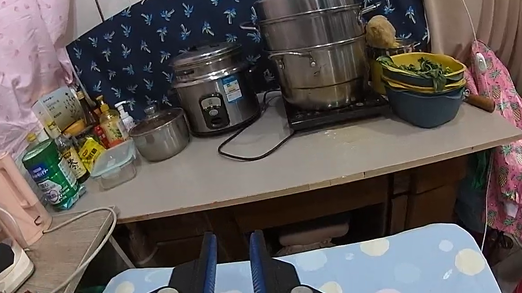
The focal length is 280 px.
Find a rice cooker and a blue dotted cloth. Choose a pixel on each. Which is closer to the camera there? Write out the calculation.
Rice cooker: at (211, 80), depth ≈ 75.4 cm
Blue dotted cloth: at (431, 273), depth ≈ 30.5 cm
Depths: 30.5 < 75.4
Answer: blue dotted cloth
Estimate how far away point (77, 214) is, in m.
0.653
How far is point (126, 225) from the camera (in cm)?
75.1
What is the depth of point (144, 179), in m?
0.767
